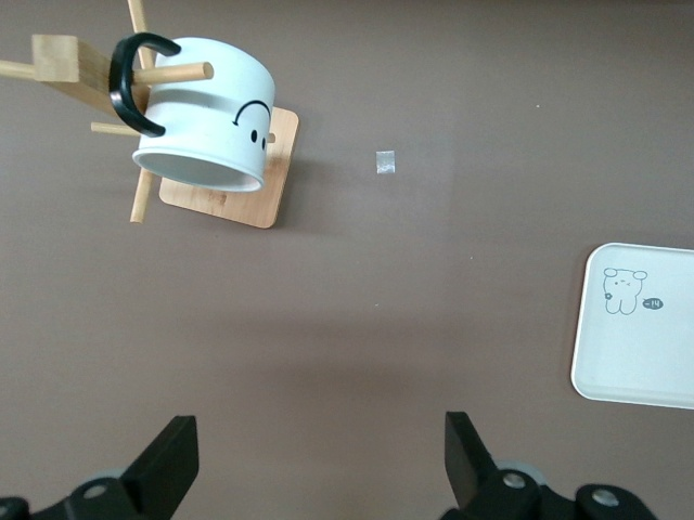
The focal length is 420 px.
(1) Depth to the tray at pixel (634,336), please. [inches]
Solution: 22.7
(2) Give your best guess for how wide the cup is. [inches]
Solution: 3.9
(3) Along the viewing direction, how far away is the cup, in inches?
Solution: 10.4
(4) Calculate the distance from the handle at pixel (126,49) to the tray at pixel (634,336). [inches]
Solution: 26.0
